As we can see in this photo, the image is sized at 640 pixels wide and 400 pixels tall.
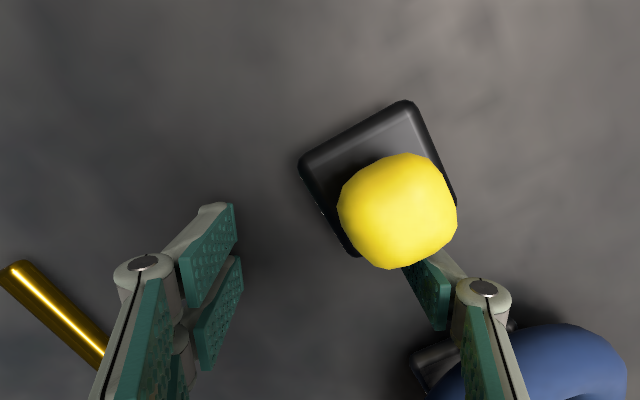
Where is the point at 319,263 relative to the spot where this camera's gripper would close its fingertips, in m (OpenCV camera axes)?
(0.001, 0.005, 0.019)

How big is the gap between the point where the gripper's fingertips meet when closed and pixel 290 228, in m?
0.021

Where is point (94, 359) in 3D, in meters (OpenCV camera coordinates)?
(-0.110, 0.078, 0.153)

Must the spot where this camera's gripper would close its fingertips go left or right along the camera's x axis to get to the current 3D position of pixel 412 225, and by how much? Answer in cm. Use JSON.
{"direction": "right", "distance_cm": 2.6}

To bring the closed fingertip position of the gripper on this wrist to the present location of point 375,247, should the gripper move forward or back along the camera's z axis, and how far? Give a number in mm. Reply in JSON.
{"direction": "back", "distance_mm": 41}

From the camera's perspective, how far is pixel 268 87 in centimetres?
12.1

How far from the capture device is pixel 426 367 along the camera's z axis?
154 mm

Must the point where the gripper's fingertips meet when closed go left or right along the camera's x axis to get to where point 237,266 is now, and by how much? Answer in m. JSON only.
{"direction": "left", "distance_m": 0.036}

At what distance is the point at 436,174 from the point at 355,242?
0.098 feet

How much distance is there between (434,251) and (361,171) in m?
0.032

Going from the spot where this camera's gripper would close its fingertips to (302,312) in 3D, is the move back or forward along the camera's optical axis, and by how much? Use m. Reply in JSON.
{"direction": "forward", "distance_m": 0.028}

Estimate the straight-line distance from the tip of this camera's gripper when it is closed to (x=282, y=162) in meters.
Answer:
0.044

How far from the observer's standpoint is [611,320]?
0.544ft

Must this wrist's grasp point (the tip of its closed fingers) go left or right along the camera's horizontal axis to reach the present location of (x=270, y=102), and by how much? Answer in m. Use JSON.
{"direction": "left", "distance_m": 0.019}

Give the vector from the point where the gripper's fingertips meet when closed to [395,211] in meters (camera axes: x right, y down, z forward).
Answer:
(0.021, -0.022, -0.046)

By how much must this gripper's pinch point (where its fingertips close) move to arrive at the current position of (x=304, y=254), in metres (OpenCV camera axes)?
(-0.006, 0.000, 0.017)

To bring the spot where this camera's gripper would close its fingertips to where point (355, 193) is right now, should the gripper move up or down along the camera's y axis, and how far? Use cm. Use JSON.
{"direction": "up", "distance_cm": 2.7}

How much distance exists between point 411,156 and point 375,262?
0.108 ft

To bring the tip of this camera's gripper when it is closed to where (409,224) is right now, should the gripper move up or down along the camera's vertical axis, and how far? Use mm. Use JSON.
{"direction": "up", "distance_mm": 19}

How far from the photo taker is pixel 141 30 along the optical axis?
113mm
